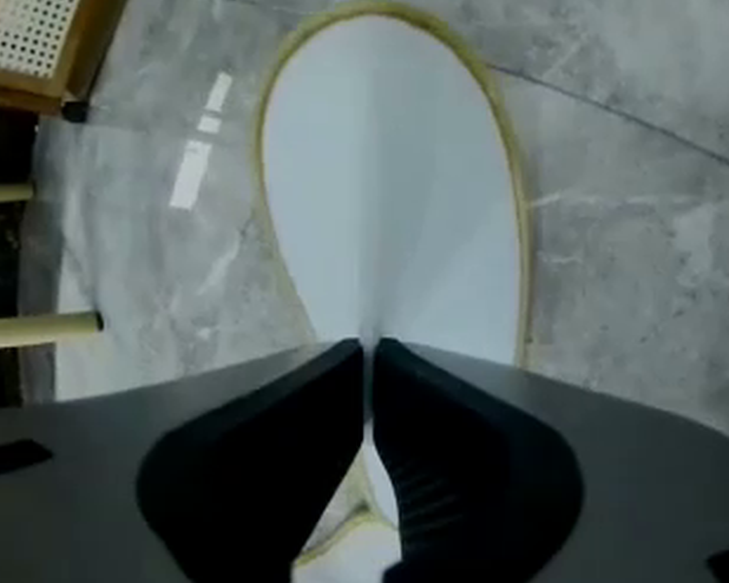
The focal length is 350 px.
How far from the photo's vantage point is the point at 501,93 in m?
0.163

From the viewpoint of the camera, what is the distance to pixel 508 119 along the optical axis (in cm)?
16.5

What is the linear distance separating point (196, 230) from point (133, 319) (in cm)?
17.5

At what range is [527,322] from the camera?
0.187 m

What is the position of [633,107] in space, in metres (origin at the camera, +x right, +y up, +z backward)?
(0.136, 0.082, -0.135)

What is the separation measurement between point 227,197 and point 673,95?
0.309 m

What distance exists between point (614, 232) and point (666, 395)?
0.093 metres

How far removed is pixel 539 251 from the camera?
0.176 m

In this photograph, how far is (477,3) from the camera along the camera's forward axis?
6.03 inches

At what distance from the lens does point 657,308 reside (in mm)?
155

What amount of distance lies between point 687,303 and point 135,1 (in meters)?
0.620

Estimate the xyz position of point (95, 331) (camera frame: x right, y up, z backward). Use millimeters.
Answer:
(-359, -75, -438)

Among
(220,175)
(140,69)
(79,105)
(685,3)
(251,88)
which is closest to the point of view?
(685,3)

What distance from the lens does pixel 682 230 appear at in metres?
0.140

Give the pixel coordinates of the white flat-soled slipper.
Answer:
(390, 168)

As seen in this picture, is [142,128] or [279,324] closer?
[279,324]

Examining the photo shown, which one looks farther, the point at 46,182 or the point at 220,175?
the point at 46,182

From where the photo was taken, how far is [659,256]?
14.9 cm
